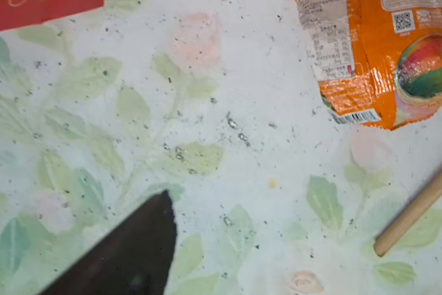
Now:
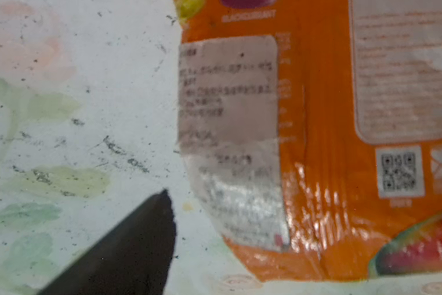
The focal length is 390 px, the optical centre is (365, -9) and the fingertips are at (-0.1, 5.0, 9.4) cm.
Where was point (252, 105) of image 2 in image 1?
[335, 5]
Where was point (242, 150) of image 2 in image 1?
[331, 23]
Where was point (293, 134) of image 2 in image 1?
[354, 13]
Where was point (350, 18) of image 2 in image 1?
out of view
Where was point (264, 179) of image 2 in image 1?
[342, 34]
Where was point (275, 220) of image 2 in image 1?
[347, 55]
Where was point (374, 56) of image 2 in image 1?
out of view
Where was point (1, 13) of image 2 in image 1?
[191, 20]
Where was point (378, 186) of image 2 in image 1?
[394, 28]
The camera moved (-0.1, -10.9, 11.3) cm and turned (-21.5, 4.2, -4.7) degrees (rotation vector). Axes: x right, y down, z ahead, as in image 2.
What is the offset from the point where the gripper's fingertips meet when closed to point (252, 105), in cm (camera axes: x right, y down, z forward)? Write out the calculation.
Same point in image 1: (335, 5)
Lens distortion: small
With the camera's turn undone = (335, 5) rotated by (21.5, -4.2, 4.7) degrees = (308, -151)
Shift in y = -151 - 105 = -256 px
Pixels from centre = -151 - (-9) = -142 px
Depth = (focal length * move down - pixels from centre * move ahead) / shift = (390 * (-10.9) - (-142) * 11.3) / (-256) = (-4251 - (-1604.6)) / (-256) = -2646.4 / (-256) = 10.3 cm
Right of the camera ~ -3.0 cm
Down from the camera ~ 2.8 cm
Offset = (right, down, depth) - fingertips = (-3.0, 2.8, 10.3) - (-0.1, 5.0, 9.4) = (-2.9, -2.2, 0.9) cm
Is that point where the fingertips would close? no
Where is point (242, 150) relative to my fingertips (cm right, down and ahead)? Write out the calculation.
Same point in image 1: (331, 23)
Lens distortion: small
With the camera's turn undone = (331, 23) rotated by (21.5, -4.2, 4.7) degrees = (303, -132)
Shift in y = -132 - 150 = -282 px
Pixels from centre = -132 - (-9) = -123 px
Depth = (focal length * move down - pixels from centre * move ahead) / shift = (390 * (-10.9) - (-123) * 11.3) / (-282) = (-4251 - (-1389.9)) / (-282) = -2861.1 / (-282) = 10.1 cm
Right of the camera ~ -3.2 cm
Down from the camera ~ 3.8 cm
Offset = (right, down, depth) - fingertips = (-3.2, 3.8, 10.1) - (-0.1, 5.0, 9.4) = (-3.1, -1.2, 0.7) cm
Is that point where the fingertips would close? maybe
